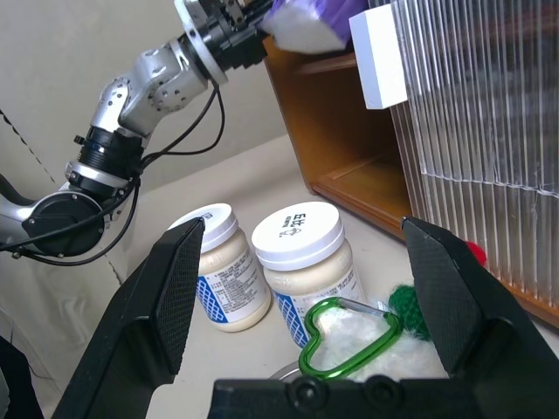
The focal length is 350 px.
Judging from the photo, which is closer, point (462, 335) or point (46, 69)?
point (462, 335)

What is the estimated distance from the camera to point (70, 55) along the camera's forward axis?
0.83m

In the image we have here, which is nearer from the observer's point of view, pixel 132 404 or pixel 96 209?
pixel 132 404

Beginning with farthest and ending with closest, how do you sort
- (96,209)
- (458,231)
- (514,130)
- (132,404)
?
(96,209) → (458,231) → (514,130) → (132,404)

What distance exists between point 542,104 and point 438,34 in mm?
62

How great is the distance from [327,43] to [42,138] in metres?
0.88

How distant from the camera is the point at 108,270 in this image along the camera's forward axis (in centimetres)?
102.0

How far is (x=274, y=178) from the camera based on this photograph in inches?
21.36

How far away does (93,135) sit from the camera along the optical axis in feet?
1.12

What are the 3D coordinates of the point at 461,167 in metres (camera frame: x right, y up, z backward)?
(0.109, 0.026, -0.195)

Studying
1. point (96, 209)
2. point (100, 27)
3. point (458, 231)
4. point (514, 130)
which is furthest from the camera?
point (100, 27)

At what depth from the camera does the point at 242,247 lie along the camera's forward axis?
261mm

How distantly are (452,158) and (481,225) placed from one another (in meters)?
0.04

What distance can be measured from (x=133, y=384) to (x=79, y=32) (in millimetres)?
982

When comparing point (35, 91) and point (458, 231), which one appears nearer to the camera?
point (458, 231)

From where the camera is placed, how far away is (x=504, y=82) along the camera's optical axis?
15.3 cm

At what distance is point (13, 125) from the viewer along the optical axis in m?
0.85

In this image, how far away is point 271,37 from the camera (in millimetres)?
348

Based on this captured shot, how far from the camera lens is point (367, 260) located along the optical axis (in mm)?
303

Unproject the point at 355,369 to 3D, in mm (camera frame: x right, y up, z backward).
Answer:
(27, -52, -111)

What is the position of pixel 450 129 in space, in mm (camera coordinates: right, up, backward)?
(101, 46, -191)

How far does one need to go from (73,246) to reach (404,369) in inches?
13.46

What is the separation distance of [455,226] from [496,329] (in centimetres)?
17.3
